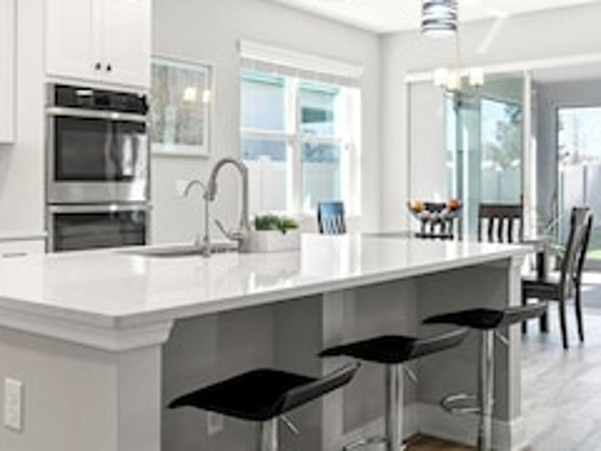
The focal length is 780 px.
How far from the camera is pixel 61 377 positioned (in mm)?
1747

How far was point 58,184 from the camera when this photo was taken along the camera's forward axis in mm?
4483

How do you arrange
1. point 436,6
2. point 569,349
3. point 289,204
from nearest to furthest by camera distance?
point 436,6 → point 569,349 → point 289,204

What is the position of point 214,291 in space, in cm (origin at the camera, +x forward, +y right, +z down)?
(188, -21, 16)

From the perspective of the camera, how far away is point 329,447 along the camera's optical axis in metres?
2.70

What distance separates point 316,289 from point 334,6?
5.33 meters

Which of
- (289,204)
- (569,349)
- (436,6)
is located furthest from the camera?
(289,204)

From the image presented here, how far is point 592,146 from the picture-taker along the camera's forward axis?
31.2 feet

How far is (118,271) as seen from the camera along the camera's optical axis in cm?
229

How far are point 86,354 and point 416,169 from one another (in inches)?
264

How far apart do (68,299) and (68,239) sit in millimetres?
2931

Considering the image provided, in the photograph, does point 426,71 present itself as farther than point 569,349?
Yes

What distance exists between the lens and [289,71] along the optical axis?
7.01 meters

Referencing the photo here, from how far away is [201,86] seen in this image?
20.2 feet

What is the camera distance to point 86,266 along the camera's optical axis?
2.42 m

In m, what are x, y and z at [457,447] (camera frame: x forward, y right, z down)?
(3.50, 0.71, 1.01)

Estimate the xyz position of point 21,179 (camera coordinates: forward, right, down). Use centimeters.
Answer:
(455, -163, -27)

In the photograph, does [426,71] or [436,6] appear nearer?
[436,6]

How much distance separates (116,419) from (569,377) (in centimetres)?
366

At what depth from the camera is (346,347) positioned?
2.52 meters

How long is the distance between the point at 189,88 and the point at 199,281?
13.8 ft

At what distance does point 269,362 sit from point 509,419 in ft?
4.18
